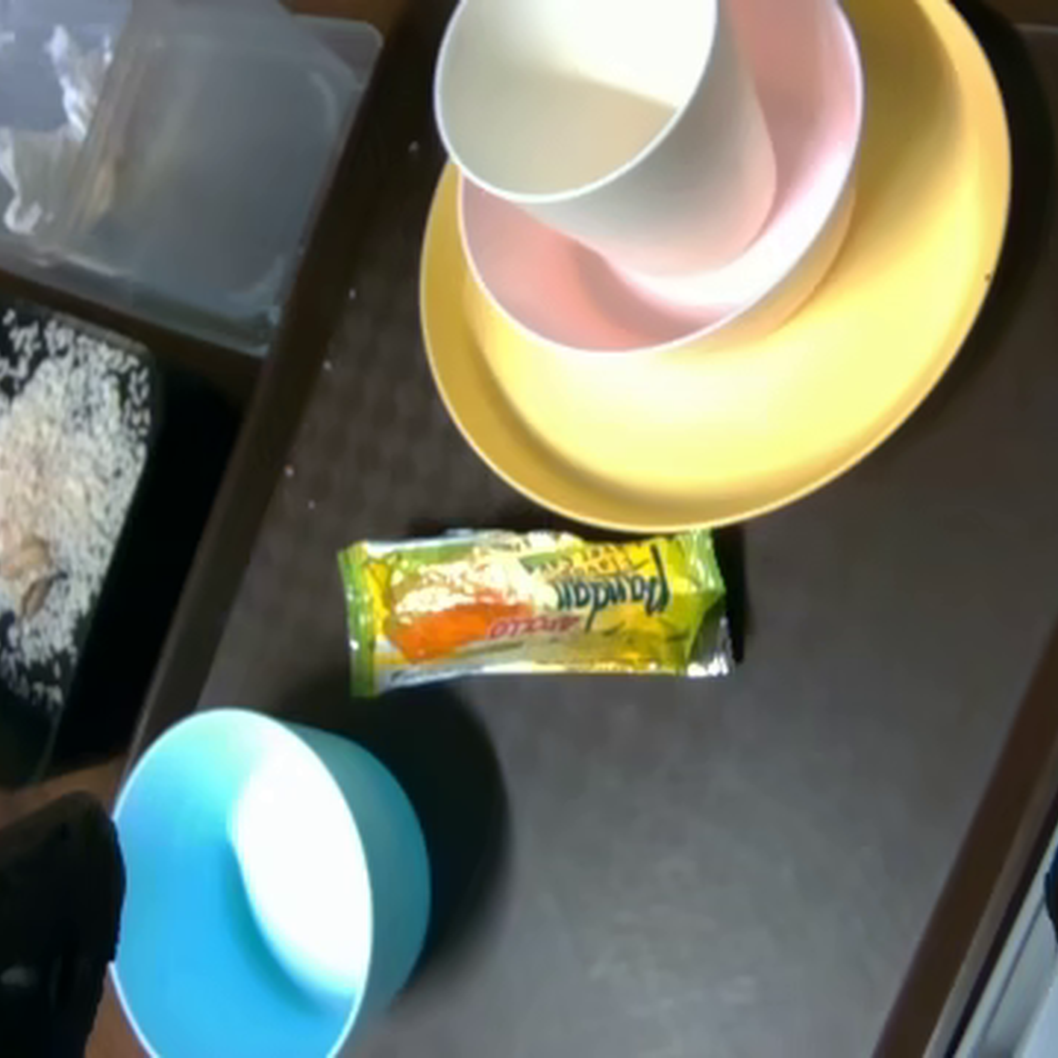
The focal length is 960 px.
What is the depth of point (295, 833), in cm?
33.8
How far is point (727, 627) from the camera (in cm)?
27.9
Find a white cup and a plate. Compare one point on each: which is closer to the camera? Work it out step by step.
White cup: pixel (595, 89), depth ≈ 23.0 cm
Plate: pixel (680, 439), depth ≈ 29.3 cm
Comparison: 23.0 < 29.3
Answer: white cup
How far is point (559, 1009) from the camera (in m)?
0.29
